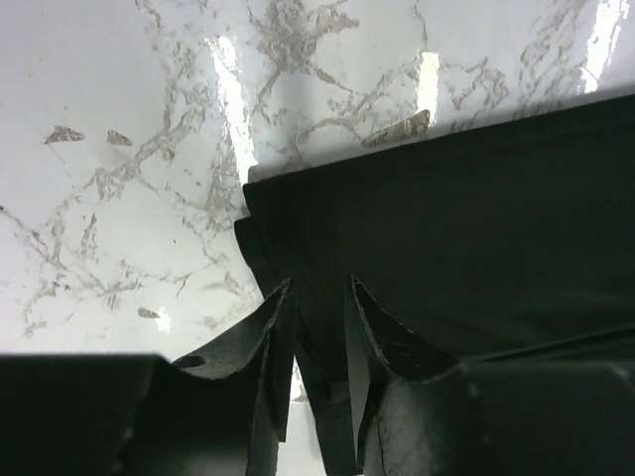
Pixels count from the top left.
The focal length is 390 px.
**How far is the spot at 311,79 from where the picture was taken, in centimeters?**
13.7 cm.

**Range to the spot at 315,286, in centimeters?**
18.4 cm.

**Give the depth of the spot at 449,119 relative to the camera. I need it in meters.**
0.146 m.

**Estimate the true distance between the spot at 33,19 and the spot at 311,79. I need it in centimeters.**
9.2 cm.

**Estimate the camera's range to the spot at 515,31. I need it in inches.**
5.1 in.

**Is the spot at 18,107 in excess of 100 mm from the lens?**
Yes.

